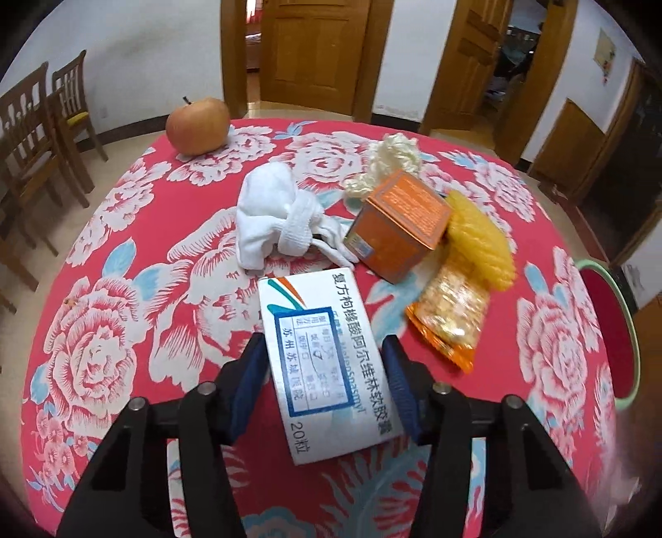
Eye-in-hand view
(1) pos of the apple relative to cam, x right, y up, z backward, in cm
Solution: [-12.5, 14.5, -19.2]
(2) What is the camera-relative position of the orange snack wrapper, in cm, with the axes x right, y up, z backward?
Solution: [6.9, -2.5, -13.0]
